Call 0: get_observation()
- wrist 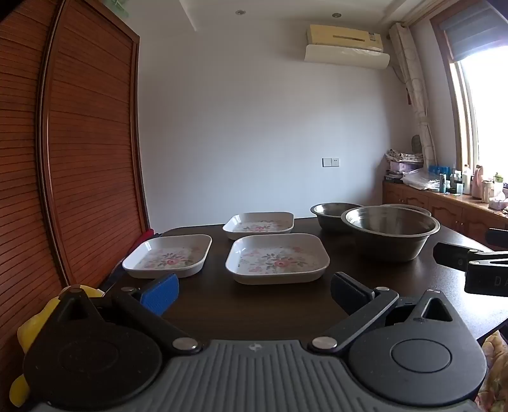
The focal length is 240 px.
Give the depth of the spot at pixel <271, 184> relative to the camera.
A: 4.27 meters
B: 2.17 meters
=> B
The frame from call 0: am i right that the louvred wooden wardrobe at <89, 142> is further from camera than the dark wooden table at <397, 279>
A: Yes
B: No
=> A
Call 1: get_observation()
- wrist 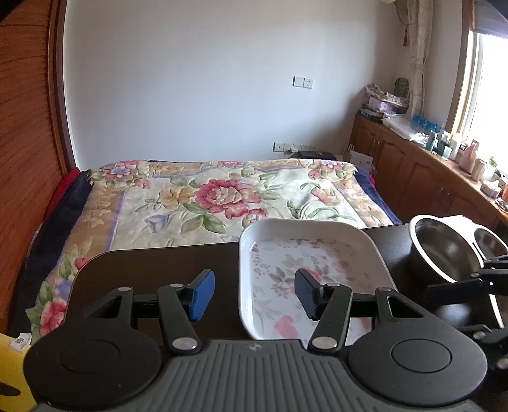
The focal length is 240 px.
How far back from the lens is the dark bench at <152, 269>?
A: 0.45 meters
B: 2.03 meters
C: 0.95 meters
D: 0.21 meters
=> D
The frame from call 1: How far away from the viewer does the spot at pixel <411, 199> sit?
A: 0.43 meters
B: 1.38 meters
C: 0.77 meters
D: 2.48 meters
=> B
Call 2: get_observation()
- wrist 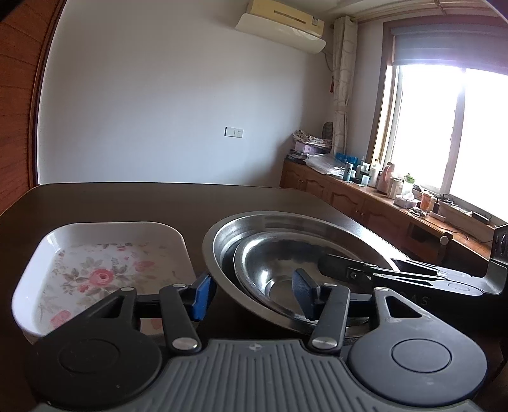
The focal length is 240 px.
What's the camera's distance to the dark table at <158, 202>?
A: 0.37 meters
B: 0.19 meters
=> A
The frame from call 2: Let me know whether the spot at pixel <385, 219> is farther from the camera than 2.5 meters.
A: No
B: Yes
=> A
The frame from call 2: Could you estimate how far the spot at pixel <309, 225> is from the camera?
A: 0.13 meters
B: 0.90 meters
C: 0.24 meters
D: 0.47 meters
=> C
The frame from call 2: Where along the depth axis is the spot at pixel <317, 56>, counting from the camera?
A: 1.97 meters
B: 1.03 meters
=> A
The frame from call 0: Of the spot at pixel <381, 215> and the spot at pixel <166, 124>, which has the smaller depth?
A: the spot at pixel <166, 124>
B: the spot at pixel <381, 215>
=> B
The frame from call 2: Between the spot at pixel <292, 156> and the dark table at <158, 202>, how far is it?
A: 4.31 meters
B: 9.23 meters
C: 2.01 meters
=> C
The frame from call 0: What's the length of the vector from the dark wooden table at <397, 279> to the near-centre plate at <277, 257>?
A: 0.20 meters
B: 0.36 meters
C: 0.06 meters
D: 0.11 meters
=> A
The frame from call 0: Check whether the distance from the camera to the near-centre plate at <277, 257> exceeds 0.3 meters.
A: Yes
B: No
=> A
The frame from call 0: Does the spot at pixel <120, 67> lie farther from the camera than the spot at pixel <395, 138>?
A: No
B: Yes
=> A
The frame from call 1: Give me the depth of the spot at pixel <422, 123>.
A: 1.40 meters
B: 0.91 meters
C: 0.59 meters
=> A
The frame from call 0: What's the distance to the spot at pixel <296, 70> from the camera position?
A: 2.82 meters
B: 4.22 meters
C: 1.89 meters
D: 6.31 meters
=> C
